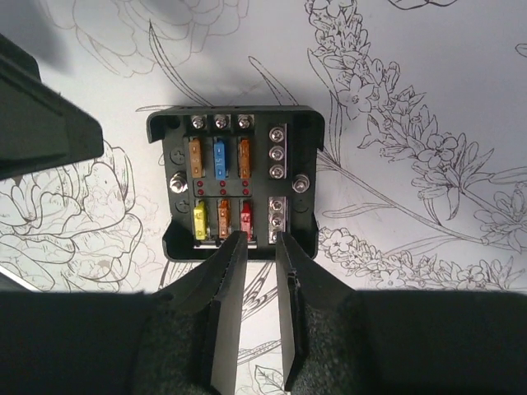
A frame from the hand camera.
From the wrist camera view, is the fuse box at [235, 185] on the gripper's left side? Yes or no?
Yes

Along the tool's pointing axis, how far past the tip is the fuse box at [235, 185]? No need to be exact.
4 cm or so.

